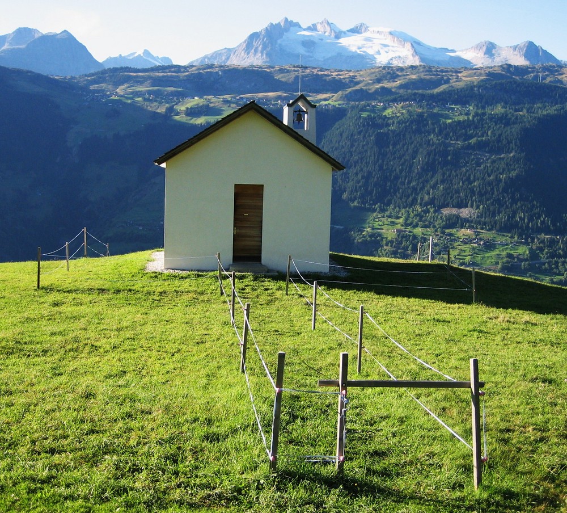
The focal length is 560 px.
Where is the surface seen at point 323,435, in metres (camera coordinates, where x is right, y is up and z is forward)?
(0.55, -2.47, 7.75)

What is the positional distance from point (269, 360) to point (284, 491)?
4.72m

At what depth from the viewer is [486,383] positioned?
10242mm

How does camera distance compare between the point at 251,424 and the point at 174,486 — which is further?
the point at 251,424

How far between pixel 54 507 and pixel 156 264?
17.1 metres

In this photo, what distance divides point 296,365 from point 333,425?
277 centimetres

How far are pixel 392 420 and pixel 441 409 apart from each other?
1066mm

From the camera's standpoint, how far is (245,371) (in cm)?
921

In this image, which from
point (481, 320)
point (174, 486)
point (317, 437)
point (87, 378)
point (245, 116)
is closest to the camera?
point (174, 486)

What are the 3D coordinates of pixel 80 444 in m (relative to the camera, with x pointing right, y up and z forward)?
(-2.65, -2.44, 7.32)

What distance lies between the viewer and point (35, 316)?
47.0 ft

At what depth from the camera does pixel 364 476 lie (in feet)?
22.3

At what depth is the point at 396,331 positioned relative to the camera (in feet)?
45.9

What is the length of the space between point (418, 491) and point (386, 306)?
10742 mm

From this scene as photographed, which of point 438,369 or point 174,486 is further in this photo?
point 438,369

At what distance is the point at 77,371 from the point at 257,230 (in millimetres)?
12682

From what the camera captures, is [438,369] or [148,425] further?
[438,369]

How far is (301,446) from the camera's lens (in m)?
7.35

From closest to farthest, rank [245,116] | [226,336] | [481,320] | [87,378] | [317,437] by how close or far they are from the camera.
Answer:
[317,437] < [87,378] < [226,336] < [481,320] < [245,116]

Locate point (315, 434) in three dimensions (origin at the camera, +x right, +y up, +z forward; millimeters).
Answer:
(442, -2459, 7738)

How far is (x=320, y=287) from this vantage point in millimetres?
19250

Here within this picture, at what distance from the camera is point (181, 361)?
11.0m

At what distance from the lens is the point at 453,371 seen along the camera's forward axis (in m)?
10.7
